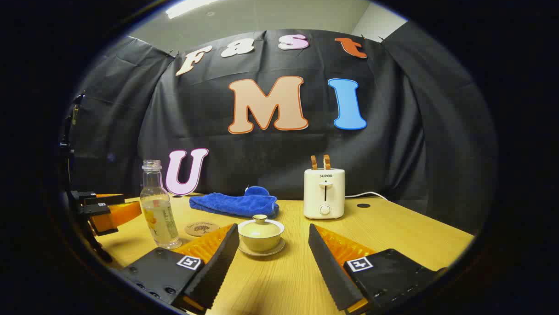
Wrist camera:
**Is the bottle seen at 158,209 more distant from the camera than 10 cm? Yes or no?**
Yes

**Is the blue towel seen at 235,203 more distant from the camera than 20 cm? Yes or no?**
Yes

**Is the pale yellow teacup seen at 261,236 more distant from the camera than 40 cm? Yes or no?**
No

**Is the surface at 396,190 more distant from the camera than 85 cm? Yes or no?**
No

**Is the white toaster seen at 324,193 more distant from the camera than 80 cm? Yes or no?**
No

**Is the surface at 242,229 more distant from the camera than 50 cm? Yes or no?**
No

